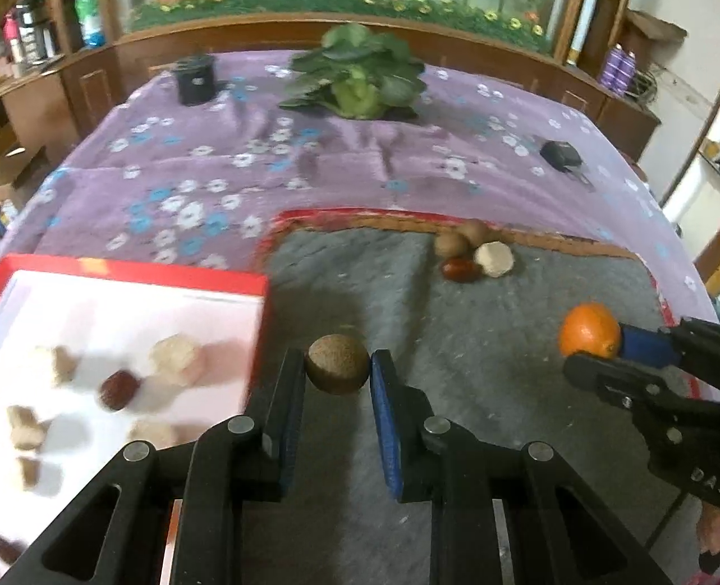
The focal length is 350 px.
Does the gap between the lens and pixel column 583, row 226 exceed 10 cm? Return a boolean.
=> true
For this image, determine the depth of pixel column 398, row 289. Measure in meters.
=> 0.229 m
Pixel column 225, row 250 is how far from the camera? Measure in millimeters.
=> 244 mm
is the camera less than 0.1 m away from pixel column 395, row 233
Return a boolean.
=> false
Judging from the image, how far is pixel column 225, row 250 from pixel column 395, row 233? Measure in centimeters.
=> 12.9 cm
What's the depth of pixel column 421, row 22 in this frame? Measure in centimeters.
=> 97.1 cm
